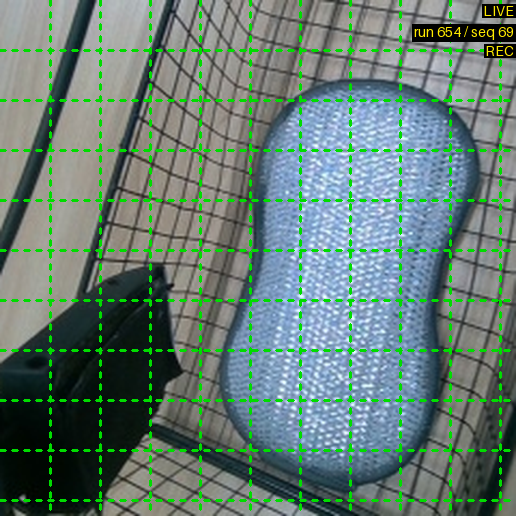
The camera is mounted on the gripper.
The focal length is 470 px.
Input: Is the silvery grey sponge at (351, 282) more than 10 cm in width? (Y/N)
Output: N
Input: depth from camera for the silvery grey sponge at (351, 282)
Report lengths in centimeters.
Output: The silvery grey sponge at (351, 282) lies at roughly 19.4 cm from the camera.
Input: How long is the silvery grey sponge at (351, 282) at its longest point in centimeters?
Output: From one end to the other, the silvery grey sponge at (351, 282) is roughly 17.1 cm.
